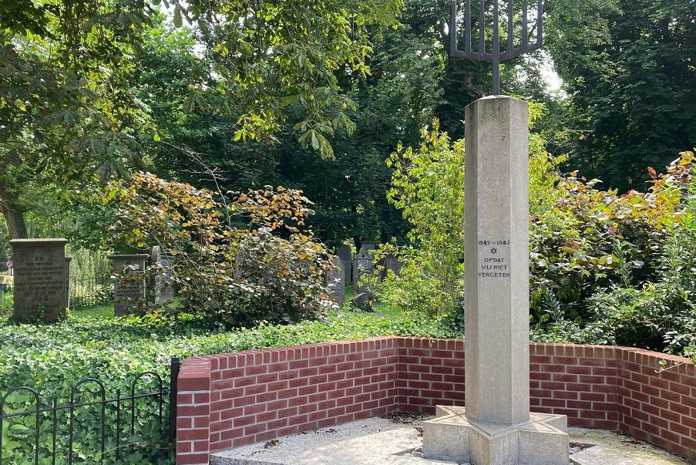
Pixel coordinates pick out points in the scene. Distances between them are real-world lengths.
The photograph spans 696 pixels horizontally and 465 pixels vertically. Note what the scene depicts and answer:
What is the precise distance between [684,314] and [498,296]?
7.38ft

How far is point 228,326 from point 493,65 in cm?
475

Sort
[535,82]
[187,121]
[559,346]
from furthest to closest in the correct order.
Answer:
[535,82], [187,121], [559,346]

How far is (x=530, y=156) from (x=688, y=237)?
2.10 m

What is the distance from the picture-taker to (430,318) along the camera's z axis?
8035mm

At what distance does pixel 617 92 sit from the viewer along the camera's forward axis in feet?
82.2

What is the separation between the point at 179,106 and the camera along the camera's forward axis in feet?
71.5

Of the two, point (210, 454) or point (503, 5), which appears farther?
point (503, 5)

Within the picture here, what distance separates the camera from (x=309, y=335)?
674 cm

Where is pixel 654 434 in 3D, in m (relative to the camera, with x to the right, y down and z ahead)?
(2.75, 1.81, 5.78)

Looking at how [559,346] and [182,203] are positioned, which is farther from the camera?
[182,203]

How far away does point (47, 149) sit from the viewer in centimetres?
909

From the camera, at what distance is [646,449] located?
5678 mm

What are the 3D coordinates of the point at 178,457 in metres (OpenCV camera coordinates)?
(-1.21, 1.60, 4.53)

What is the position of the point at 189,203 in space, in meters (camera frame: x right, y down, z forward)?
(-2.20, -0.41, 8.89)

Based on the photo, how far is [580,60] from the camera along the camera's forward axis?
82.6ft

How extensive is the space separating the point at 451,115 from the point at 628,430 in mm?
20193

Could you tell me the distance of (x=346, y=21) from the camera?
31.8 feet

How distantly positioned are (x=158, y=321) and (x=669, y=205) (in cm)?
686

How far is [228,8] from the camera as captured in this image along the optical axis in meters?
9.52

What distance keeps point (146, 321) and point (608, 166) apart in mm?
21237

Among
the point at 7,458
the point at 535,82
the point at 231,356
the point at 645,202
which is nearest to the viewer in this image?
the point at 7,458
